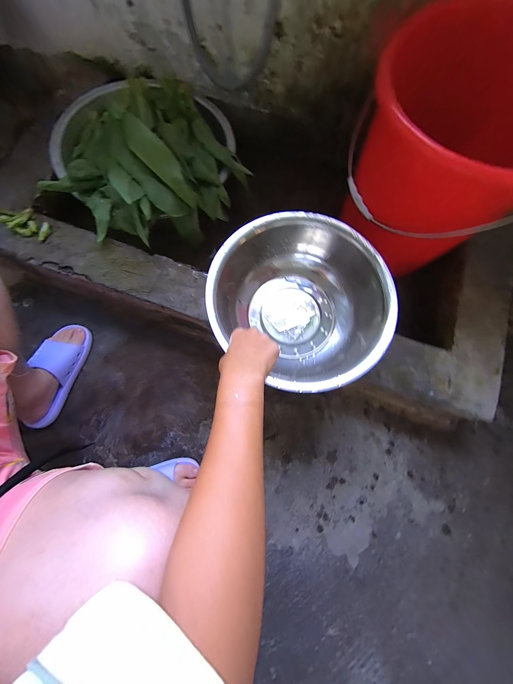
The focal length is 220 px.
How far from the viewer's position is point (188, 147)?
1.757 feet

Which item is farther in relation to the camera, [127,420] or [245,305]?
[127,420]

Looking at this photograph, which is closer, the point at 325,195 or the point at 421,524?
the point at 421,524

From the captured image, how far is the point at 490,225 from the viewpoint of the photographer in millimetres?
340

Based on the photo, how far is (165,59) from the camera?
574mm

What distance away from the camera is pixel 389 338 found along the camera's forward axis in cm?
35.6

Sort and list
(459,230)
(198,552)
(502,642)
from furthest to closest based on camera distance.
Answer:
(502,642) > (459,230) > (198,552)

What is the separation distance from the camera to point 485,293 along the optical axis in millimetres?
492

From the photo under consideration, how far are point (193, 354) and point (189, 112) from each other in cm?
62.3

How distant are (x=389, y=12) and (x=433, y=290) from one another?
0.524 meters

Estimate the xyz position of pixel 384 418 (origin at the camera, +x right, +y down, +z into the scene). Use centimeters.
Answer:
(31.5, 18.7, 54.5)

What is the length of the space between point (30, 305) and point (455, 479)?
3.745 feet

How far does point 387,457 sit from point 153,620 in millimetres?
558

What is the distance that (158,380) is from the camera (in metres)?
0.556

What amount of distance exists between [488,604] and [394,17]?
1.151 meters

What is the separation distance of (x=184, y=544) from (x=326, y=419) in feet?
1.460

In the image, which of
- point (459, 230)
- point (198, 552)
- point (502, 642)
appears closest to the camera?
point (198, 552)

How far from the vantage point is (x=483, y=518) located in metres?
0.503

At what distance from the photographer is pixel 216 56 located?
0.529 meters

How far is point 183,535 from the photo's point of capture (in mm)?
161

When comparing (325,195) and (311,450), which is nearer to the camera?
(311,450)

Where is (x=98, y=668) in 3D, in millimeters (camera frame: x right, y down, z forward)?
(-77, 159, 108)

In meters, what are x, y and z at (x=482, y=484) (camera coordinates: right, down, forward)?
(0.525, 0.332, 0.516)
